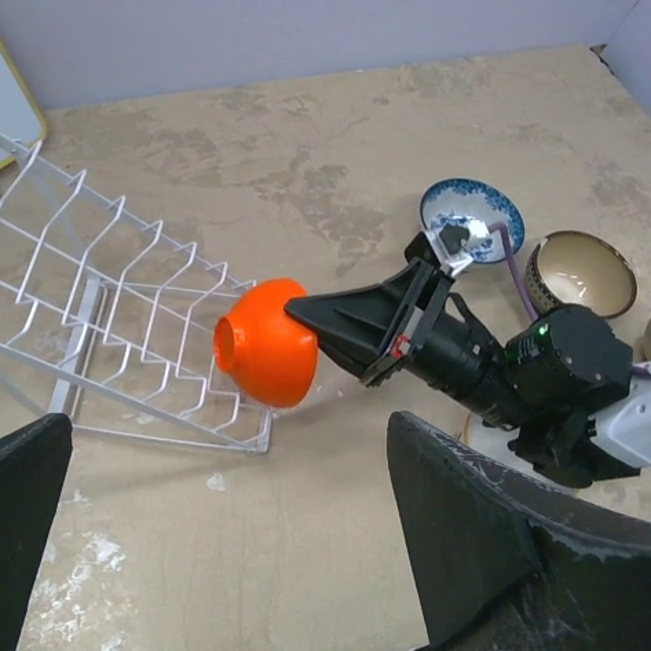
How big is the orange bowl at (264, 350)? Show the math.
Physical span ≈ 9.7 cm
Edge pixels: (251, 289), (279, 407)
Apparent span = √((279 - 251)² + (407 - 289)²) = 121 px
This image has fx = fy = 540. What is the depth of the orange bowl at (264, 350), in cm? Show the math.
Depth = focal length × physical span / apparent span = 540 × 9.7 / 121 = 43.3 cm
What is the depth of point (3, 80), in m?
0.59
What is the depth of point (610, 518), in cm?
7.7
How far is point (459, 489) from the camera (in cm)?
9.5
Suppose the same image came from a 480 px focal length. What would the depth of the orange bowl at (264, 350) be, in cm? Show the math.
Depth = focal length × physical span / apparent span = 480 × 9.7 / 121 = 38.5 cm
